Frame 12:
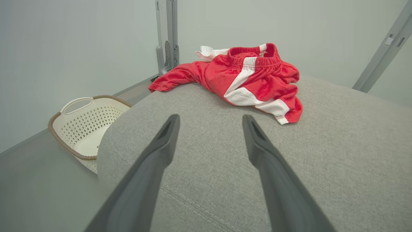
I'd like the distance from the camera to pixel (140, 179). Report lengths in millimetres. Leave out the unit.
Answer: 66
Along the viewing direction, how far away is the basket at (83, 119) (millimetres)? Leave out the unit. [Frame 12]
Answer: 578
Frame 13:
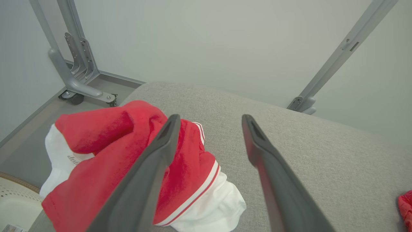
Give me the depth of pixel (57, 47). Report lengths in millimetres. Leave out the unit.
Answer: 543
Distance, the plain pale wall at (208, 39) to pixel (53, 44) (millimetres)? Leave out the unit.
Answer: 551
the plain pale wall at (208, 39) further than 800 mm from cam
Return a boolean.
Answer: False
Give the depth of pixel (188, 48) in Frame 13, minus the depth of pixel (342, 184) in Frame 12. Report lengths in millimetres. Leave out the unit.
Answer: 357
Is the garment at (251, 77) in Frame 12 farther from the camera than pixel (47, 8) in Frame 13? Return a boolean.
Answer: False
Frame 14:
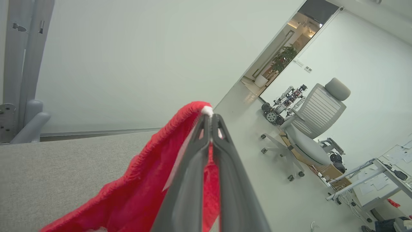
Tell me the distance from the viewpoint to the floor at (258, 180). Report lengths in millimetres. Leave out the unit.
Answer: 1273
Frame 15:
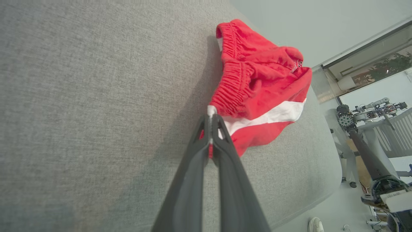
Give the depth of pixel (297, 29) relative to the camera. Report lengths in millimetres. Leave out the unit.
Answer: 809
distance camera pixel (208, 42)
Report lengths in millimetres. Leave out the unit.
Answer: 218
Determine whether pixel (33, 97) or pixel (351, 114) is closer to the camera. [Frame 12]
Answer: pixel (351, 114)
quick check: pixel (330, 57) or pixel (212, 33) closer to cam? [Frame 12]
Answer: pixel (330, 57)
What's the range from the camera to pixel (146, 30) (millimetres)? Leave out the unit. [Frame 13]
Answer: 519
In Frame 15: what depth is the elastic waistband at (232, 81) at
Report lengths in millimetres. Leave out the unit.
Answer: 153
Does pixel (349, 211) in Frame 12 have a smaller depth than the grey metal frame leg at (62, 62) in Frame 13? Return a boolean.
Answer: True
